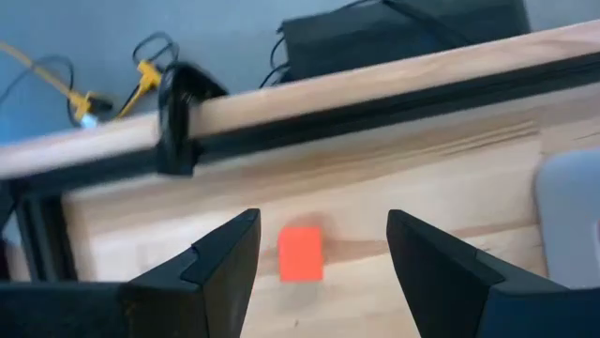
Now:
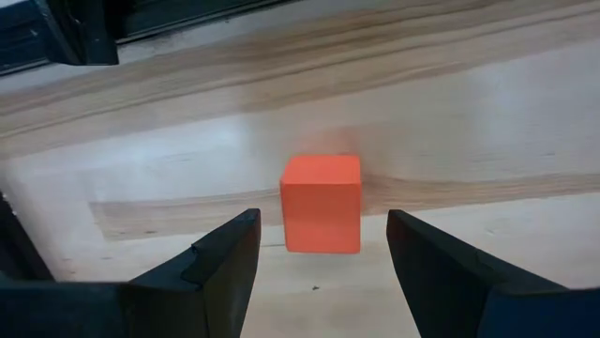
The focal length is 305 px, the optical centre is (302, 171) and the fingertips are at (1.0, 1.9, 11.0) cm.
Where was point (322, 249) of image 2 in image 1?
[302, 277]
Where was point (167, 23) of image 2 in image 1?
[217, 159]
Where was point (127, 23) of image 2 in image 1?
[199, 158]
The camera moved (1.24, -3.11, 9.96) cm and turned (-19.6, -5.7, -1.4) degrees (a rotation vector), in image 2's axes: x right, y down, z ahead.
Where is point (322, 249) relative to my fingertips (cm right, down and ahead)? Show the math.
In image 1: (302, 277)
Lens distortion: small
Corrected for the turn = (302, 277) rotated by (19.6, 5.7, 1.4) degrees = (331, 169)
Disparity in y = 169 - 249 = -80 px
Pixels from centre = 169 - 171 = -2 px
Depth = (focal length * move down - pixels from centre * move ahead) / disparity = (305 * (-3.11) - (-2) * 9.96) / (-80) = (-948.55 - (-19.92)) / (-80) = -928.63 / (-80) = 11.6 cm
Right of the camera = (x - centre x) * depth / focal length = (322 - 302) * 11.6 / 305 = 0.8 cm
Down from the camera = (y - centre y) * depth / focal length = (249 - 171) * 11.6 / 305 = 3.0 cm
From the fingertips = (right, down, depth) - fingertips = (0.8, 3.0, 11.6) - (1.0, 1.9, 11.0) = (-0.2, 1.1, 0.6) cm
Would closing now pinch that exact spot? maybe
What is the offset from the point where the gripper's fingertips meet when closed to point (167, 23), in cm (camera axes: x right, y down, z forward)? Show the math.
In image 1: (217, 159)
Lens distortion: small
Corrected for the turn = (217, 159) rotated by (19.6, 5.7, 1.4) degrees = (246, 48)
Disparity in x = 246 - 167 = 79 px
Pixels from centre = 246 - 302 = -56 px
Depth = (focal length * move right - pixels from centre * move ahead) / disparity = (305 * 1.24 - (-56) * 9.96) / 79 = (378.2 - (-557.76)) / 79 = 935.96 / 79 = 11.8 cm
Right of the camera = (x - centre x) * depth / focal length = (167 - 302) * 11.8 / 305 = -5.2 cm
Down from the camera = (y - centre y) * depth / focal length = (23 - 171) * 11.8 / 305 = -5.7 cm
From the fingertips = (right, down, depth) - fingertips = (-5.2, -5.7, 11.8) - (1.0, 1.9, 11.0) = (-6.2, -7.6, 0.8) cm
Would closing now pinch that exact spot? no
